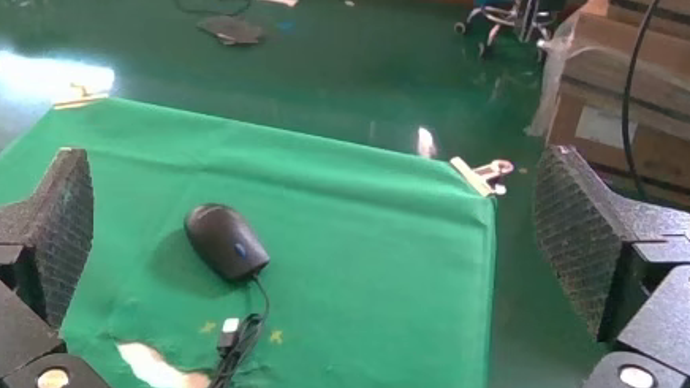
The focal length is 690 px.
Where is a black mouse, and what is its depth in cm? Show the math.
Position in the image: (227, 241)
Edge pixels: (201, 258), (248, 225)
Span in the image = √((248 − 201)² + (258 − 225)²) = 57 px
Physical span ≈ 5.7 cm
Depth = focal length × physical span ÷ span in the image = 690 × 5.7 ÷ 57 = 69.0 cm
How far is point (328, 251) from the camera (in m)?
0.709
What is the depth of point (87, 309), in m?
0.645
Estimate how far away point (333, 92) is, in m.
2.313
